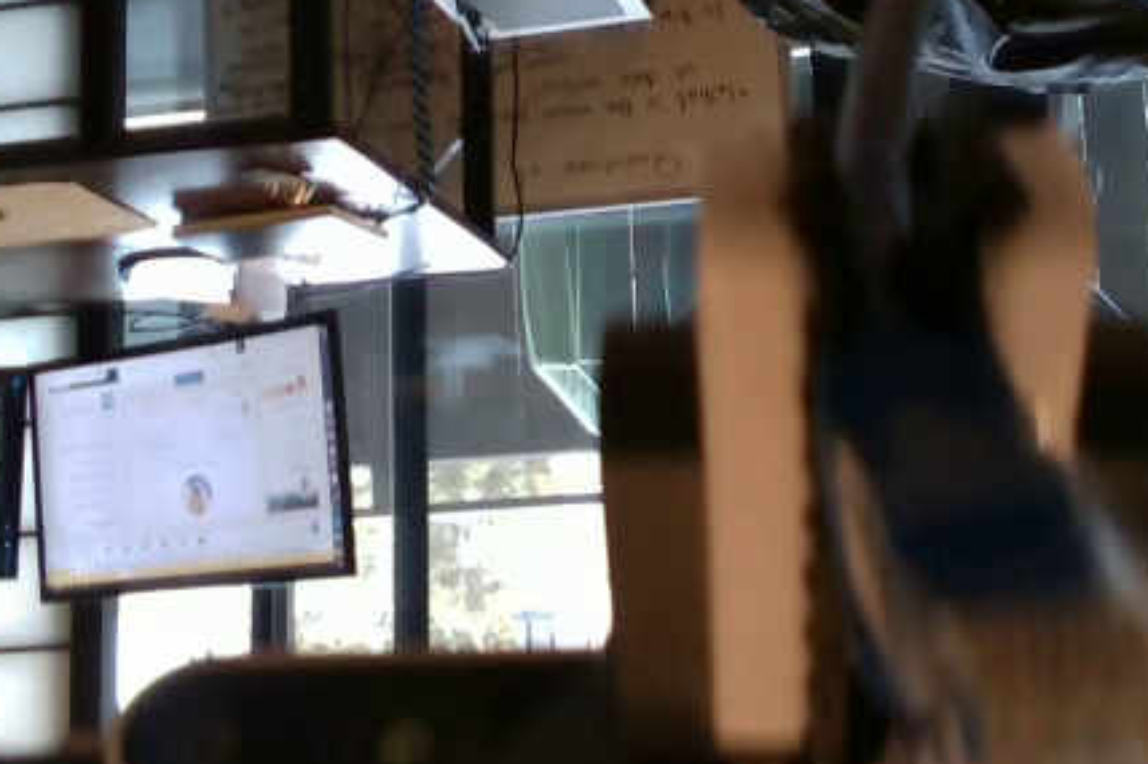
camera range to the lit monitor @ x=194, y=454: 75.9 inches
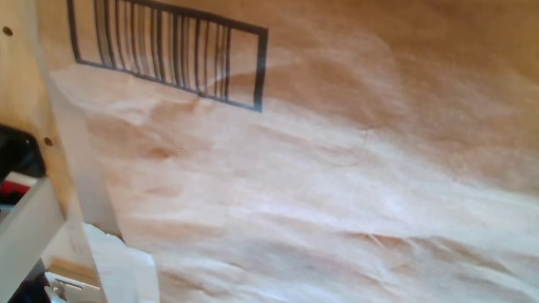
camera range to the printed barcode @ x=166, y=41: 8.6 inches
